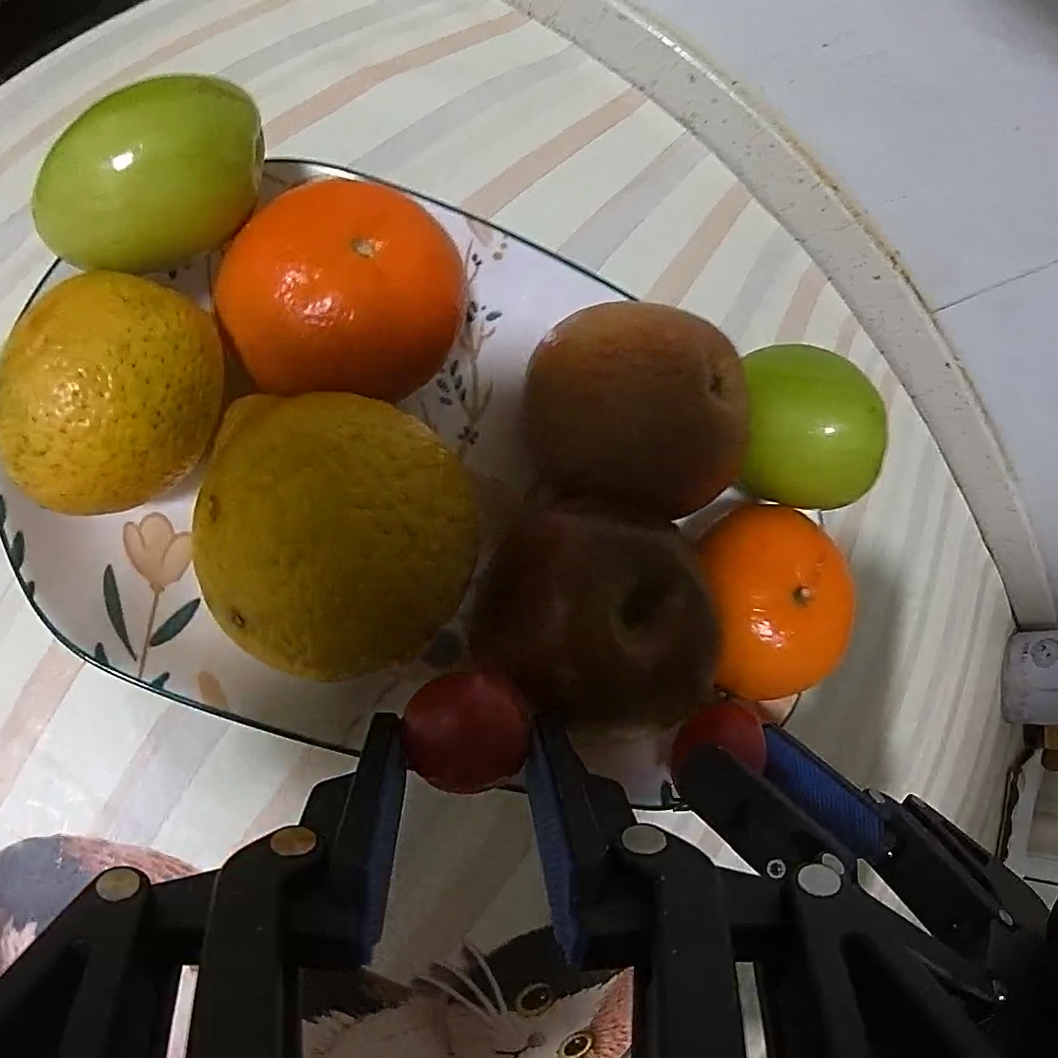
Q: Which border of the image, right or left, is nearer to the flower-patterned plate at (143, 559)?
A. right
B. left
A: B
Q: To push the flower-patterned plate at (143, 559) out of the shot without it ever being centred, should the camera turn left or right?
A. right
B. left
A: A
